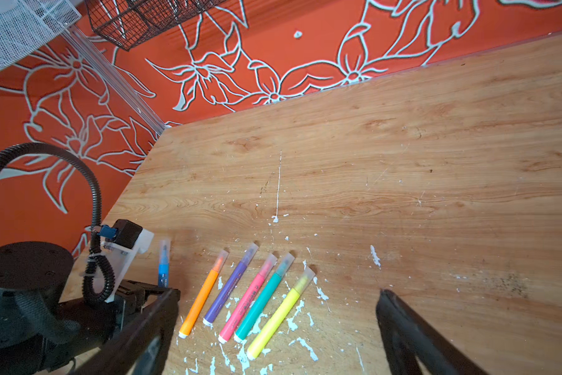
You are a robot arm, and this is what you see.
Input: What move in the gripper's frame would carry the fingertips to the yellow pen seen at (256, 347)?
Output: left: 1.0 in / down: 8.6 in / forward: 3.7 in
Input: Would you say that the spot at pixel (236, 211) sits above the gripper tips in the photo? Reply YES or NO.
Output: YES
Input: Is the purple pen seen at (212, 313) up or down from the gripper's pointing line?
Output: down
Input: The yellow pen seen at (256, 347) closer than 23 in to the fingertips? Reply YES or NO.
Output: YES
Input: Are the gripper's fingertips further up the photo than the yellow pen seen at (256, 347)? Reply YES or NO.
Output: YES
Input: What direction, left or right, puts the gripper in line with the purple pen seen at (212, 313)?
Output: left
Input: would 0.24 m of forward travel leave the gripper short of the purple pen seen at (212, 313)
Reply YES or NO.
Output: NO
